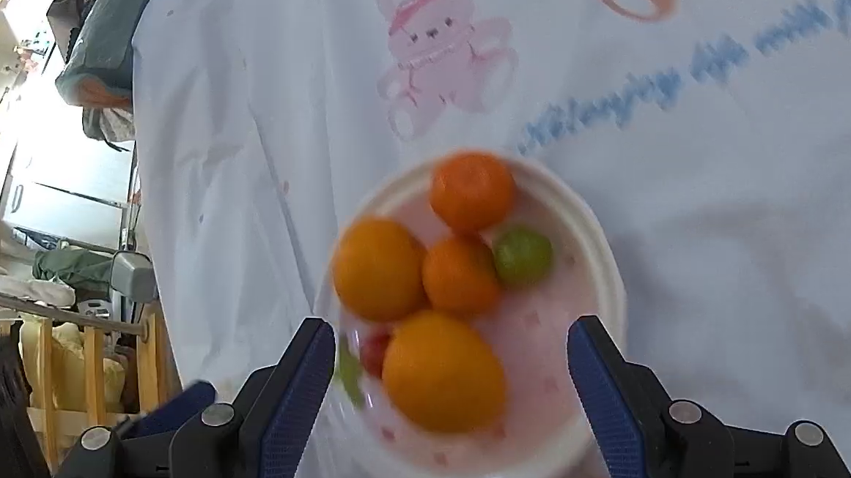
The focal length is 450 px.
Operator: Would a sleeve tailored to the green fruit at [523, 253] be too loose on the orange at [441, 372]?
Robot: No
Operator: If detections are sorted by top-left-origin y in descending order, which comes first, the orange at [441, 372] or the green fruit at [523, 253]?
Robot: The orange
